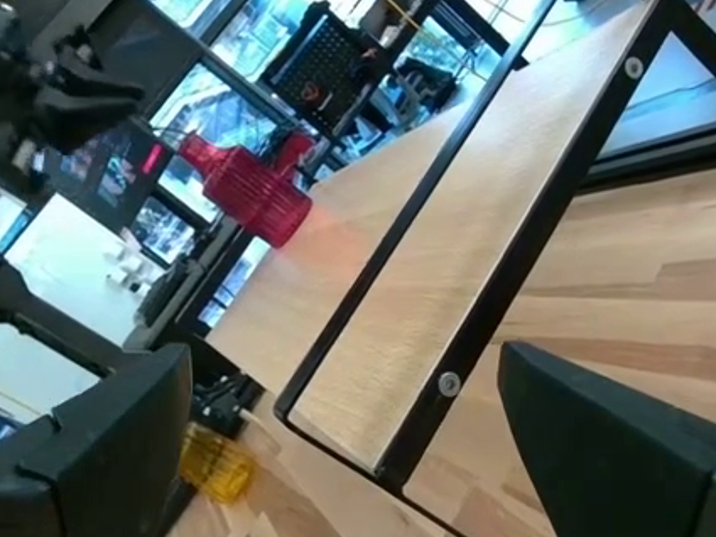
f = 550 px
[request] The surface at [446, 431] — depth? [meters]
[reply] Looks like 0.395 meters.
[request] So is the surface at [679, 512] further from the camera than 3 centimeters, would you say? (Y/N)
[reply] Y
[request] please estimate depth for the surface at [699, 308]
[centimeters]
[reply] Close to 30.2 centimeters.
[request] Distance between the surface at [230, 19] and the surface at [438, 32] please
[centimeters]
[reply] ~133.0 centimeters
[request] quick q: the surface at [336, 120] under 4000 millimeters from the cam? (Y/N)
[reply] Y
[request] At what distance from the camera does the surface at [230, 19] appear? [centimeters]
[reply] 324.7 centimeters, roughly.
